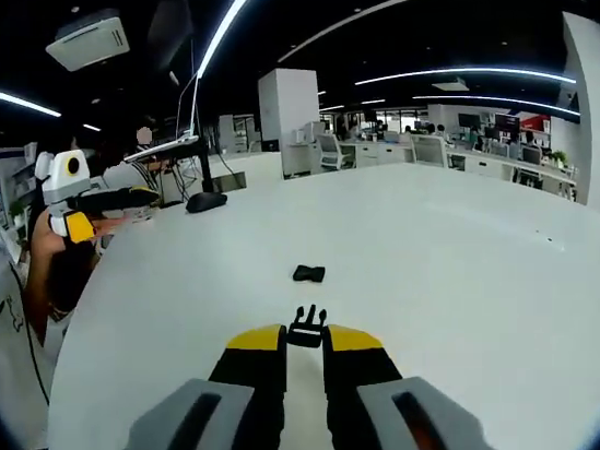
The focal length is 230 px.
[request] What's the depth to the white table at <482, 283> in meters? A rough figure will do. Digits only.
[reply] 0.18
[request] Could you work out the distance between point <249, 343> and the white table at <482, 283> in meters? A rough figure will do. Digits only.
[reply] 0.23
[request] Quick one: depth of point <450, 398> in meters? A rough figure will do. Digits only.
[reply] 0.09
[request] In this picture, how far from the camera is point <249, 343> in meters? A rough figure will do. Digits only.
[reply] 0.10
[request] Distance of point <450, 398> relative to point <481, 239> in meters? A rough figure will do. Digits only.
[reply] 0.27
